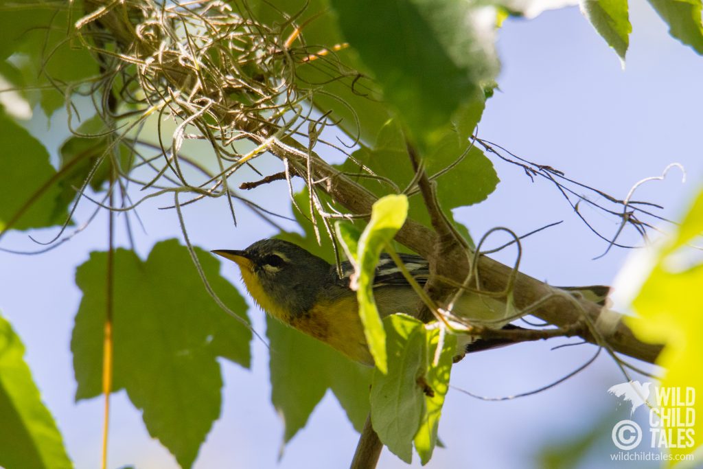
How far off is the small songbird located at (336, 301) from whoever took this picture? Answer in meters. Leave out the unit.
0.283
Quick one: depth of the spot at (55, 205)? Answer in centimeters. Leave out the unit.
23.8
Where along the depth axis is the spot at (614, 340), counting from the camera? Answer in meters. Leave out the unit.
0.169
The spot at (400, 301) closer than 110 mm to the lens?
No
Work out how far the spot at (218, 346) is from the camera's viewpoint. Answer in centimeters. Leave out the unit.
23.9
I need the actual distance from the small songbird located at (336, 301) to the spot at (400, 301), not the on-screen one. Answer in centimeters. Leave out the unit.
1.9
